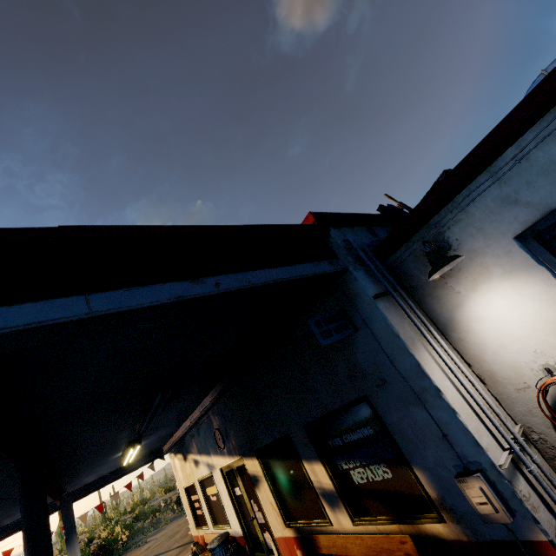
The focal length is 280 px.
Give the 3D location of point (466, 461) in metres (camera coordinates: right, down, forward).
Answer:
(2.04, 1.99, 3.02)

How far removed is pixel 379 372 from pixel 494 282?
178 cm

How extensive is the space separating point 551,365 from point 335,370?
249 centimetres

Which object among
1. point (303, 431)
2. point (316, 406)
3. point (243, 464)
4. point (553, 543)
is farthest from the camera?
point (243, 464)

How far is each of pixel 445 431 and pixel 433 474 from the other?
64 cm

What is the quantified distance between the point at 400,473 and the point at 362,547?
1478mm

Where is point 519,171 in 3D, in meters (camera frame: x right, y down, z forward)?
(2.65, -1.17, 3.05)

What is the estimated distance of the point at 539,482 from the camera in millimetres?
2799

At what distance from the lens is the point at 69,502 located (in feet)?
26.9

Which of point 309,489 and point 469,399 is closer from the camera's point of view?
point 469,399

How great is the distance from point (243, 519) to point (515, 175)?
32.2ft

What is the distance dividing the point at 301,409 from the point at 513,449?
301 centimetres

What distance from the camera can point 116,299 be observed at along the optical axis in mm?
2092

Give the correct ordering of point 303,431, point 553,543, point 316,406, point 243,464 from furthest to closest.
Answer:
point 243,464 → point 303,431 → point 316,406 → point 553,543

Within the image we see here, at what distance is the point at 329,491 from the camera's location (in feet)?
15.6

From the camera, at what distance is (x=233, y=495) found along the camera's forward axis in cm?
800

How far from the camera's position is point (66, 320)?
1.85 metres

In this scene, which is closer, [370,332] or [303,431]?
[370,332]

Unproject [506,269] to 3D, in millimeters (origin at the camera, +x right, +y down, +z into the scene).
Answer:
(2668, -97, 3252)

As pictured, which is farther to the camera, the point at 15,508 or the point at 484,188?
the point at 15,508

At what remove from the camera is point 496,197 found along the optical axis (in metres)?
3.23

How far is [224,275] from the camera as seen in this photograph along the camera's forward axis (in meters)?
2.72

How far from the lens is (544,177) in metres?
2.91
